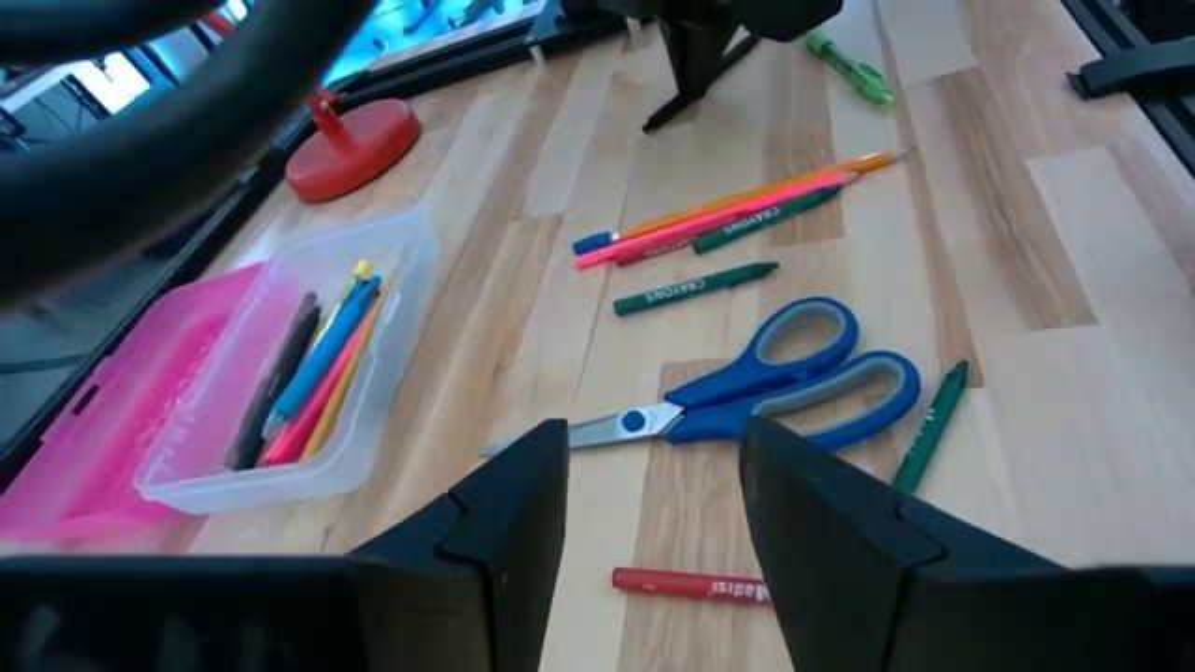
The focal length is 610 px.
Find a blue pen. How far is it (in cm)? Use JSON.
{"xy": [312, 370], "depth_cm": 36.6}
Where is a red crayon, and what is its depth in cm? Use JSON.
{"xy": [702, 587], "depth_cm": 21.5}
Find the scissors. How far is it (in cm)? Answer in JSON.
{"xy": [757, 385], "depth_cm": 25.9}
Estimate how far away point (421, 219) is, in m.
0.423
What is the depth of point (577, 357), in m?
0.323
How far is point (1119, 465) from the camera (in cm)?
19.8
